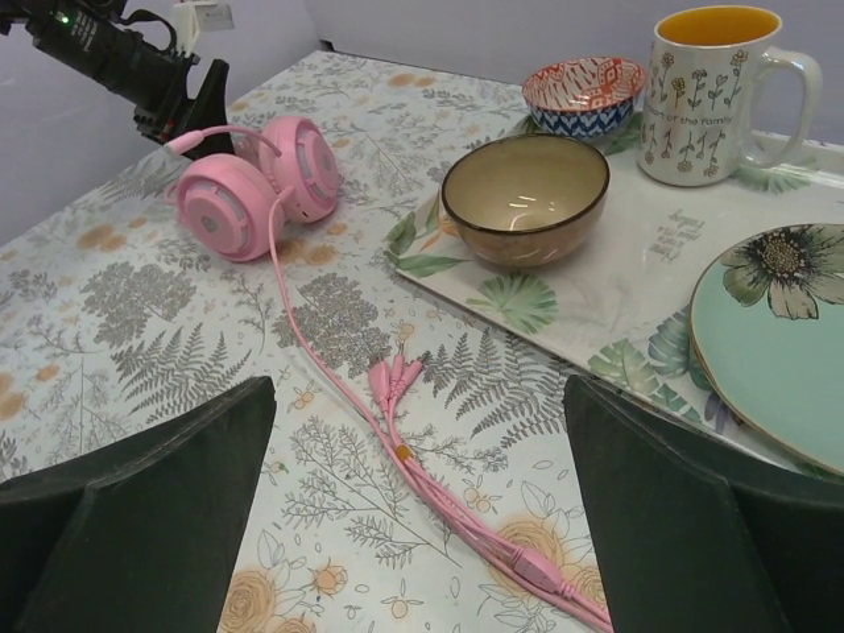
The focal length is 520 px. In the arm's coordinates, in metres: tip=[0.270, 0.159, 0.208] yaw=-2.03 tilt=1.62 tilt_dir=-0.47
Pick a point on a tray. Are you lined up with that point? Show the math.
Tray: pixel (604, 309)
Going straight down, the gripper lands at: (489, 586)
Offset right in the image ≈ 0.104 m
Offset up in the image ≈ 0.185 m
Image right, in the arm's axes = (cos(yaw), sin(yaw)) = (cos(-2.03), sin(-2.03)) = (-0.443, -0.896)
Image up, in the arm's axes = (-sin(yaw), cos(yaw)) = (0.896, -0.443)
Move = offset right × image right + offset up × image up = 0.104 × (-0.443, -0.896) + 0.185 × (0.896, -0.443) = (0.120, -0.175) m
New position = tip + move = (0.270, 0.159) + (0.120, -0.175) = (0.390, -0.016) m
Distance to move = √(0.120² + (-0.175)²) = 0.212 m
Lined up (within 0.02 m)? 0.212 ≥ 0.02, so no
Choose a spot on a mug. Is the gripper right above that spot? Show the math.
Mug: pixel (714, 56)
Going straight down, the gripper lands at: (489, 586)
Offset right in the image ≈ 0.203 m
Offset up in the image ≈ 0.307 m
Image right, in the arm's axes = (cos(yaw), sin(yaw)) = (cos(-2.03), sin(-2.03)) = (-0.443, -0.896)
Image up, in the arm's axes = (-sin(yaw), cos(yaw)) = (0.896, -0.443)
Move = offset right × image right + offset up × image up = 0.203 × (-0.443, -0.896) + 0.307 × (0.896, -0.443) = (0.185, -0.318) m
New position = tip + move = (0.270, 0.159) + (0.185, -0.318) = (0.455, -0.159) m
Distance to move = √(0.185² + (-0.318)²) = 0.368 m
Lined up (within 0.02 m)? 0.368 ≥ 0.02, so no
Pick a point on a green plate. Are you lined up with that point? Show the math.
Green plate: pixel (766, 322)
Going straight down, the gripper lands at: (489, 586)
Offset right in the image ≈ 0.201 m
Offset up in the image ≈ 0.146 m
Image right, in the arm's axes = (cos(yaw), sin(yaw)) = (cos(-2.03), sin(-2.03)) = (-0.443, -0.896)
Image up, in the arm's axes = (-sin(yaw), cos(yaw)) = (0.896, -0.443)
Move = offset right × image right + offset up × image up = 0.201 × (-0.443, -0.896) + 0.146 × (0.896, -0.443) = (0.042, -0.245) m
New position = tip + move = (0.270, 0.159) + (0.042, -0.245) = (0.312, -0.086) m
Distance to move = √(0.042² + (-0.245)²) = 0.249 m
Lined up (within 0.02 m)? 0.249 ≥ 0.02, so no
